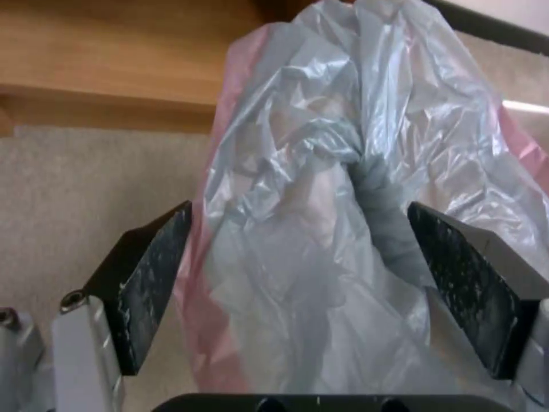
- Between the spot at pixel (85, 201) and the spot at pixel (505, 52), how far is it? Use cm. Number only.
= 125.3
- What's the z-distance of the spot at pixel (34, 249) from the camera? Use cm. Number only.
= 29.7
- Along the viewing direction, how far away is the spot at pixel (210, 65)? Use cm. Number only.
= 37.4
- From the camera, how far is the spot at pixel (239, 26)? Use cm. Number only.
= 41.9
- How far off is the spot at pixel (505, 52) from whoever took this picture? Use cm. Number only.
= 95.0
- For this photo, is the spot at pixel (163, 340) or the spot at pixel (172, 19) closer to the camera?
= spot at pixel (163, 340)
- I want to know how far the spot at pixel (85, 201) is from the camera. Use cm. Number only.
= 33.0
